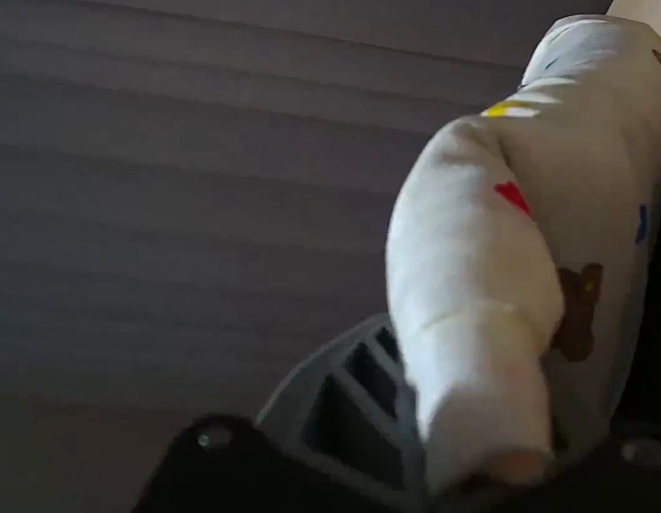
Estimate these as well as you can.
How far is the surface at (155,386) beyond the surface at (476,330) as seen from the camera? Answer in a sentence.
Behind the surface at (476,330), at a greater camera distance, sits the surface at (155,386), by 2002 mm.
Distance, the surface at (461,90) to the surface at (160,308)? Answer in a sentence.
The surface at (160,308) lies at a distance from the surface at (461,90) of about 1016 mm.
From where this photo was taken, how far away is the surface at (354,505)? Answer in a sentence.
The surface at (354,505) appears at a camera distance of 72 mm.
